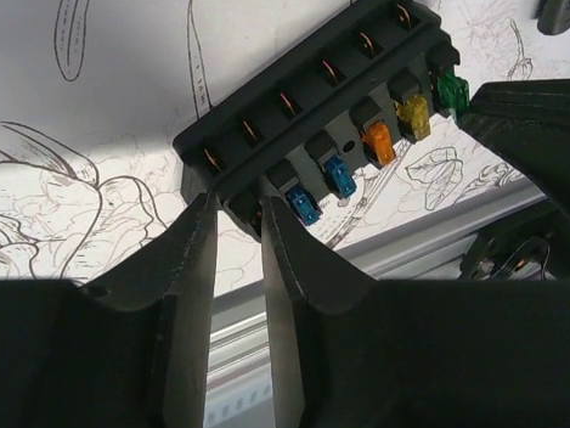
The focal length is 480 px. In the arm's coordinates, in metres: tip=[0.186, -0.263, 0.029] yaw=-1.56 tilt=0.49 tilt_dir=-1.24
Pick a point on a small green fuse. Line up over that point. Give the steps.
Small green fuse: at (453, 89)
Going straight down, the gripper lands at: (222, 203)
Error right in the image ≈ 0.078 m
Error up in the image ≈ 0.025 m
Image right, in the arm's axes = (cos(yaw), sin(yaw)) = (cos(-1.56), sin(-1.56)) = (0.011, -1.000)
Image up, in the arm's axes = (-sin(yaw), cos(yaw)) = (1.000, 0.011)
Move = error right * image right + error up * image up = 0.078 * (0.011, -1.000) + 0.025 * (1.000, 0.011) = (0.026, -0.078) m
New position = tip + move = (0.186, -0.263) + (0.026, -0.078) = (0.212, -0.341) m
Distance to move = sqrt(0.026^2 + (-0.078)^2) = 0.082 m
Lined up already (within 0.02 m)? 0.082 >= 0.02, so no
